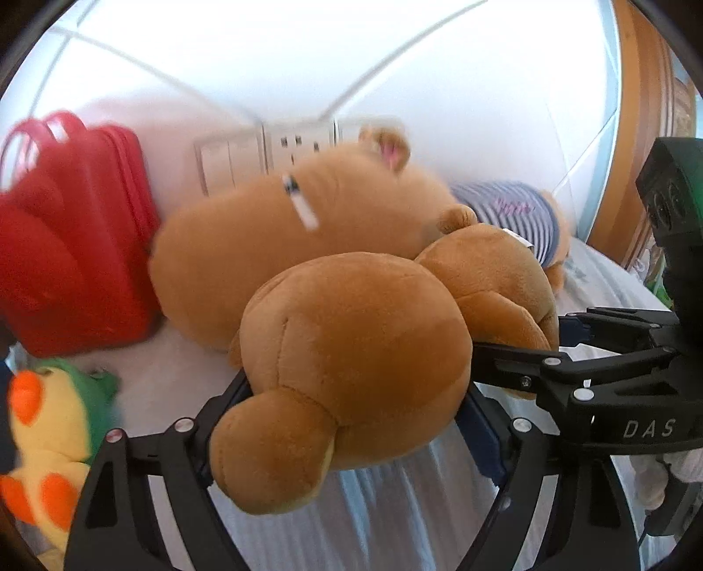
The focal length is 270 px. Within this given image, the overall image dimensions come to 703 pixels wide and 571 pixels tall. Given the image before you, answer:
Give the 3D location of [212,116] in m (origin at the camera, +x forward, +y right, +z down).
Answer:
(0.233, -0.161, -0.211)

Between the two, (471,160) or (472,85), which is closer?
(472,85)

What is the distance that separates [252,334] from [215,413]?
0.03 meters

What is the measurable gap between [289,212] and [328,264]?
10.4 centimetres

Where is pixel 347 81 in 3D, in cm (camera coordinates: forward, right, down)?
(25.3, -0.4, -26.2)

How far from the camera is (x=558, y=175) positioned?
1.408 feet

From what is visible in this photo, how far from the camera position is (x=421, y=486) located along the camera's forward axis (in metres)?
0.14

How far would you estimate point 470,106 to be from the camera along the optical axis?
303mm

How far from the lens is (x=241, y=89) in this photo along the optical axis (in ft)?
0.73

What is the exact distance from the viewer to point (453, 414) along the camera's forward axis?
0.09 meters

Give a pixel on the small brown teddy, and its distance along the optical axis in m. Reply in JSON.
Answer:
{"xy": [360, 346], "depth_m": 0.078}

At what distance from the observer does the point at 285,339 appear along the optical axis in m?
0.08

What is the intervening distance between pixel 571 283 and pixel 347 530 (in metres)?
0.41

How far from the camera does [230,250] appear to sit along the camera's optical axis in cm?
17.8

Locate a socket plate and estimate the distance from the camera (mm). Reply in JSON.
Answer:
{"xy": [298, 145], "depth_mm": 285}

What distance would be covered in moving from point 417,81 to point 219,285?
34.4 cm

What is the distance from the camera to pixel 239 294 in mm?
184

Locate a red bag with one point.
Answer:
(74, 237)

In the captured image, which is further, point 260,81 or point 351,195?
point 260,81

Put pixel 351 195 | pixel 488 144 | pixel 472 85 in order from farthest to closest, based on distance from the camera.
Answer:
1. pixel 488 144
2. pixel 472 85
3. pixel 351 195
